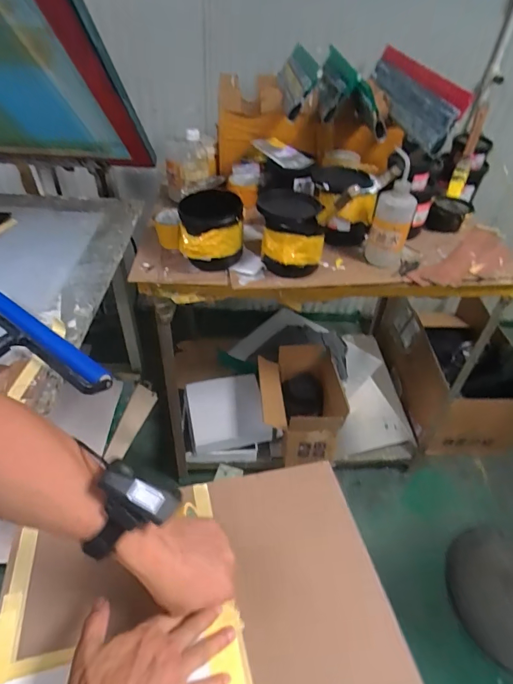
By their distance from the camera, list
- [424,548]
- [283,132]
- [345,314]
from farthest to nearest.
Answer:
[345,314], [424,548], [283,132]

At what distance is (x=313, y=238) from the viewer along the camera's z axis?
75.4cm

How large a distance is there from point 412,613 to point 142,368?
1196 millimetres

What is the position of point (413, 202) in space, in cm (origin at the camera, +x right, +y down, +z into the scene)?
(31.2, -27.8, 80.9)

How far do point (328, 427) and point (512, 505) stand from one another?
2.239 ft

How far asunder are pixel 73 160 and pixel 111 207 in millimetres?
159

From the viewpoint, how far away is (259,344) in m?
1.753

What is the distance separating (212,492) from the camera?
23.07 inches

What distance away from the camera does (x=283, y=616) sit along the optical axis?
47.0cm

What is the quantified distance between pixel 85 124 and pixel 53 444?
0.676m

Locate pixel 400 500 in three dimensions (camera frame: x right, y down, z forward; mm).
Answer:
(493, 543, 1396)

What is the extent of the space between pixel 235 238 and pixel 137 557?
57.6cm

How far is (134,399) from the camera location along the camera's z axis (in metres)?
1.483

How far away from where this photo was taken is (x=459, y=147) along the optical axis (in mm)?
1036

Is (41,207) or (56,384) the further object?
(41,207)

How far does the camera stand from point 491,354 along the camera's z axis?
147.6cm

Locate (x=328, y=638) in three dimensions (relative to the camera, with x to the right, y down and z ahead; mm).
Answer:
(80, 330, 453)

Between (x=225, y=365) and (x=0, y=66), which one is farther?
(x=225, y=365)

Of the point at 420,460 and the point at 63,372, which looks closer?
the point at 63,372

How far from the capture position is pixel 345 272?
85.5 cm

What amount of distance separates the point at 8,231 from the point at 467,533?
58.54 inches

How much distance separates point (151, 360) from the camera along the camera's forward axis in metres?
1.563

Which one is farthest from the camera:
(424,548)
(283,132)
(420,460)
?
(420,460)
